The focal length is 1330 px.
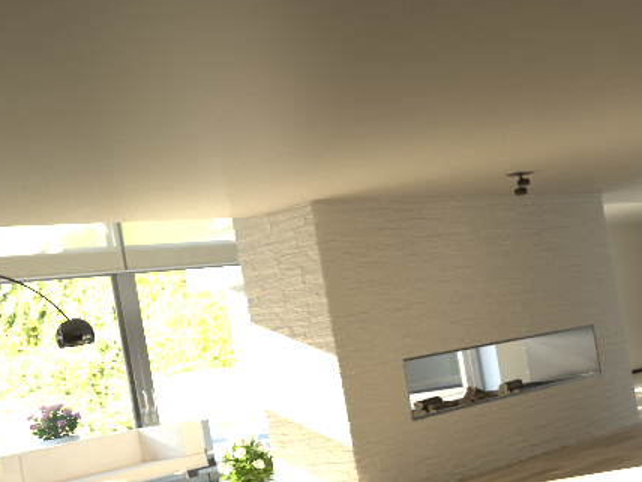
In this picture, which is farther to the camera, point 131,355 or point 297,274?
point 131,355

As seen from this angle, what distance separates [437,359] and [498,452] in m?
6.84

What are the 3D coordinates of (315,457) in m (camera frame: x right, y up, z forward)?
(-0.03, -1.37, 8.39)

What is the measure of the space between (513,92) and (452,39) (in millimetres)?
1245

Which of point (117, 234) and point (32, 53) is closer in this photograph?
point (32, 53)

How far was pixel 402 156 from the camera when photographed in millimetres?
7078

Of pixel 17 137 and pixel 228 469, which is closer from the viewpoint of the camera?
pixel 17 137

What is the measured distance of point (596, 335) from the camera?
1068 centimetres

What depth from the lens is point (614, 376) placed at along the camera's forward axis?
35.4 ft

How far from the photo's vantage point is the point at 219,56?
4231 mm

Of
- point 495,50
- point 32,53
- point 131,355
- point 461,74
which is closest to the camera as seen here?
point 32,53

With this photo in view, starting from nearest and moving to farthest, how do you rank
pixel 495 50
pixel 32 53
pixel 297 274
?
pixel 32 53 < pixel 495 50 < pixel 297 274

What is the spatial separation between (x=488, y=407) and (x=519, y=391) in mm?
869

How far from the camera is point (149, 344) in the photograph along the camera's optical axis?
41.1ft

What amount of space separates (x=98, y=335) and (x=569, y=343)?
4.25 metres

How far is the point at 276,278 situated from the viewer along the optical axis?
854 cm

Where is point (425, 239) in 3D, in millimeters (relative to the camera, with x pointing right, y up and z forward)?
(719, 9, 9152)

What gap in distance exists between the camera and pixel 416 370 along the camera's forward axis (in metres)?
15.8

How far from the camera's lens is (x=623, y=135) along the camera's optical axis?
7709mm

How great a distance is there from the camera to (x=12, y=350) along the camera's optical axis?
37.4 ft

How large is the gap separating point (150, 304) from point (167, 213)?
16.2 ft

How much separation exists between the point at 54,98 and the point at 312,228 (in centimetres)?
399

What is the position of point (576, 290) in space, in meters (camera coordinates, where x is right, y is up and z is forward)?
(2.05, -0.40, 10.58)
